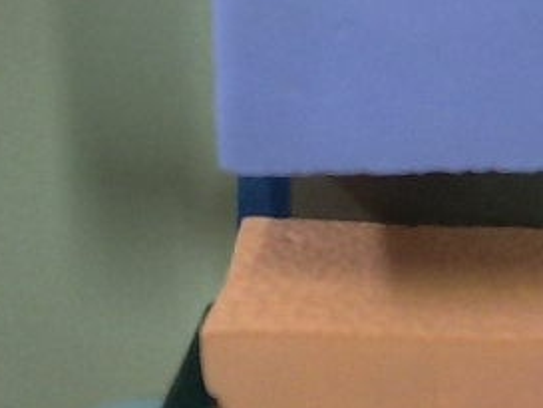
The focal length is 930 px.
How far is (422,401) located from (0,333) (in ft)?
0.328

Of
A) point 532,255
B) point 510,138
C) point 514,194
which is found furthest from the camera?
point 514,194

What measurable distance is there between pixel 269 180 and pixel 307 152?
0.212 feet

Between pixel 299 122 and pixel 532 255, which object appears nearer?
pixel 299 122

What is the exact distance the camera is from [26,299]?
18.6 centimetres

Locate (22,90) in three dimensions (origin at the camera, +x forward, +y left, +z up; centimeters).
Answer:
(17.7, 4.6, 2.1)

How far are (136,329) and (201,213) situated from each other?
0.087 feet

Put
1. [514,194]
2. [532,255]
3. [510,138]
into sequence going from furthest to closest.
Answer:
[514,194], [532,255], [510,138]

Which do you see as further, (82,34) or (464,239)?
(82,34)

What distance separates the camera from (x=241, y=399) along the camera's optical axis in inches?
4.80

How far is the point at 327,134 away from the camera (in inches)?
4.37

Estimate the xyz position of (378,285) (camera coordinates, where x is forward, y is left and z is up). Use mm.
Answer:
(131, -15, -11)

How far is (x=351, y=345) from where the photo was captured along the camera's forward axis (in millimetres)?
118

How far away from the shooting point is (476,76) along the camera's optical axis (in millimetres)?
107

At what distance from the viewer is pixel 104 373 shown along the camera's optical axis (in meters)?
0.188

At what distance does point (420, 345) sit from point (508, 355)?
1.1 centimetres

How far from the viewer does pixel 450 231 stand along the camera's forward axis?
5.92 inches

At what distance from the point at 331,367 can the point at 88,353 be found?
0.081 meters

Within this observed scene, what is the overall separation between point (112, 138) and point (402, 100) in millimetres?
82

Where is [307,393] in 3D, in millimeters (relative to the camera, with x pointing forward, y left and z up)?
(120, -5, -24)

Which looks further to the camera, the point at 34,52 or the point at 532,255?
the point at 34,52

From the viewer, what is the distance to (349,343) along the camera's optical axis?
0.118m

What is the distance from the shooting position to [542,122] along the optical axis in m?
0.107
